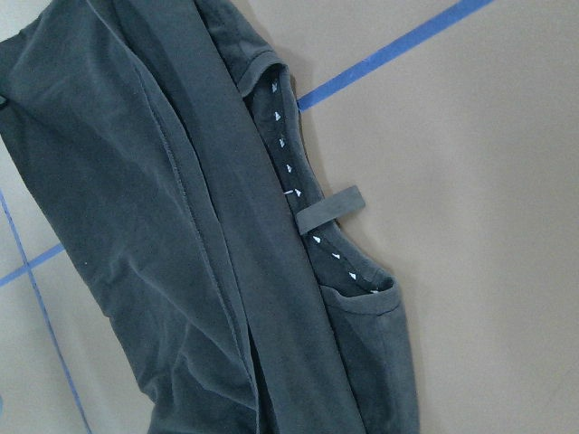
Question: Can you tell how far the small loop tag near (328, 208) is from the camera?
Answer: 0.303 m

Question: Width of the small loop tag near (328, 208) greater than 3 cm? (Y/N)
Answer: N

